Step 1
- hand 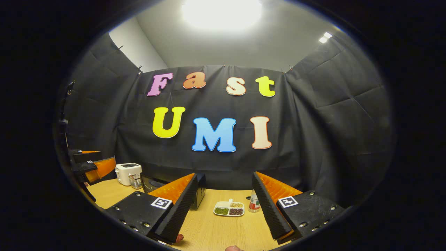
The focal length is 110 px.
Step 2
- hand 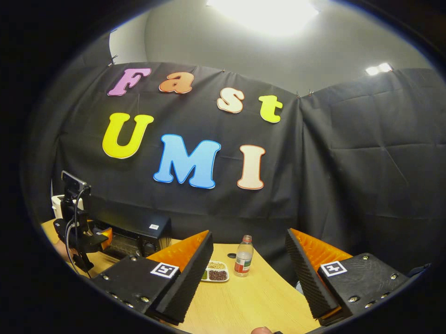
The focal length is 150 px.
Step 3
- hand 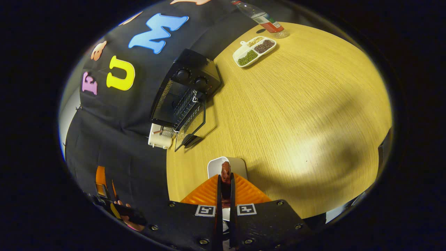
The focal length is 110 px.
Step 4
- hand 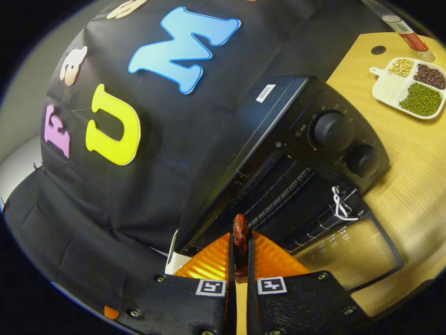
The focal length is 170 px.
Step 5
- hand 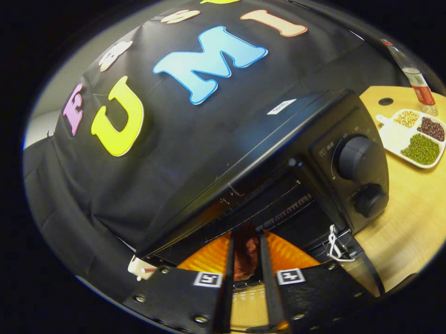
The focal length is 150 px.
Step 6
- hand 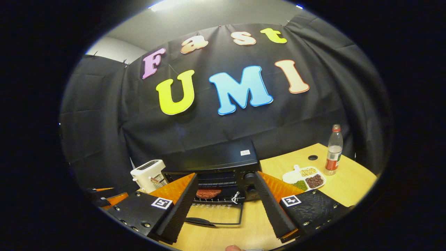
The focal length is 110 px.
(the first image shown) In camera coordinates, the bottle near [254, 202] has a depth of 16 inches.
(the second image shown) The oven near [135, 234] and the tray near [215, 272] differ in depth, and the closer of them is the oven.
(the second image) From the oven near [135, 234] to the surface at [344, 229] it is 35 inches.
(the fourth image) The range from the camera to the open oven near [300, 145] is 5 inches.
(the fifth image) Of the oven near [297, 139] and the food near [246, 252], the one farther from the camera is the food.
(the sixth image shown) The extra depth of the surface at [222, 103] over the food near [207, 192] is 12 inches.
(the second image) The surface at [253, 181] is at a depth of 32 inches.
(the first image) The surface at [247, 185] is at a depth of 28 inches.
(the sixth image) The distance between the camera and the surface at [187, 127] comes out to 27 inches.
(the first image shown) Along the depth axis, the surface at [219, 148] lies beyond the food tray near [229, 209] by 14 inches.
